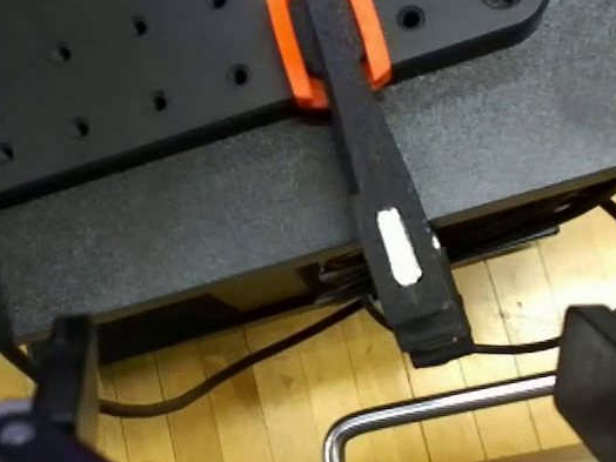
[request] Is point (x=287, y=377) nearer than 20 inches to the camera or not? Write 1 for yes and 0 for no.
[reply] 0
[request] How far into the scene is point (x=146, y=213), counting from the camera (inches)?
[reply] The camera is 10.3 inches from point (x=146, y=213).
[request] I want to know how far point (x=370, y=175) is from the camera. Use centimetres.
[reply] Roughly 21.3 centimetres.
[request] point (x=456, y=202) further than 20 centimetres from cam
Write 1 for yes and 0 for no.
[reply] 1
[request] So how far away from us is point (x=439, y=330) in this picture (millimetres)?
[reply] About 225 millimetres from the camera.
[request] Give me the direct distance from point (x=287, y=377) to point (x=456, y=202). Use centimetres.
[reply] 79.6 centimetres
